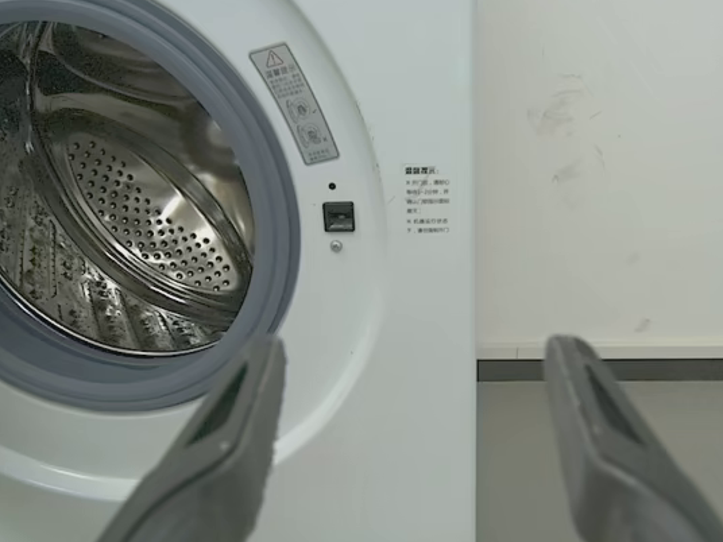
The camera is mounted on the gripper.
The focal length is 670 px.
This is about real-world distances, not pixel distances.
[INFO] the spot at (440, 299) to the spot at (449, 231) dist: 5 centimetres
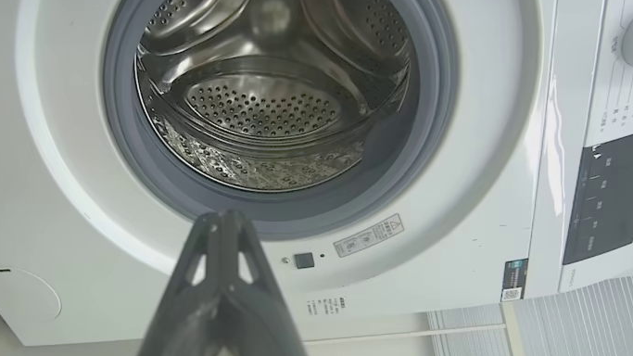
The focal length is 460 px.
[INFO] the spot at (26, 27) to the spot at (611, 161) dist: 59 centimetres
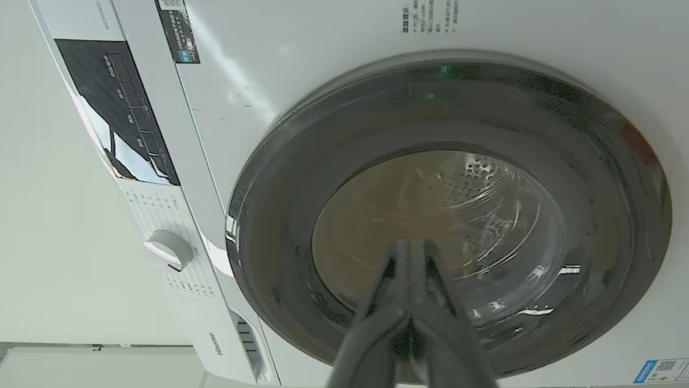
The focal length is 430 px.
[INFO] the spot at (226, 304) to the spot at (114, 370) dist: 121 centimetres
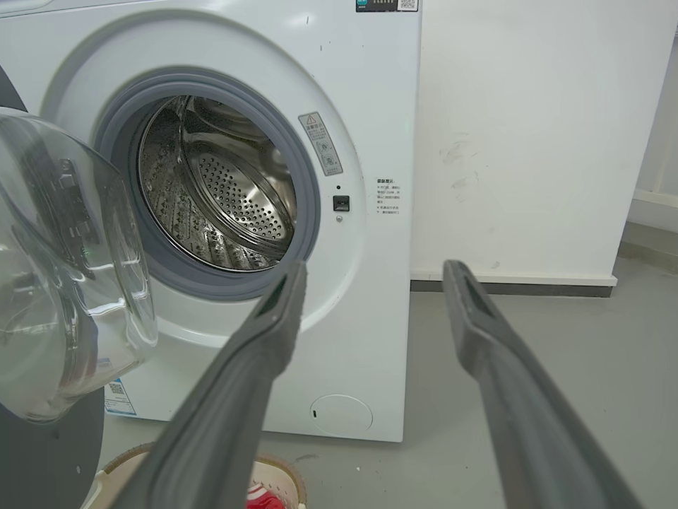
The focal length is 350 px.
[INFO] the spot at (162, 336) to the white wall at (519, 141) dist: 97 centimetres
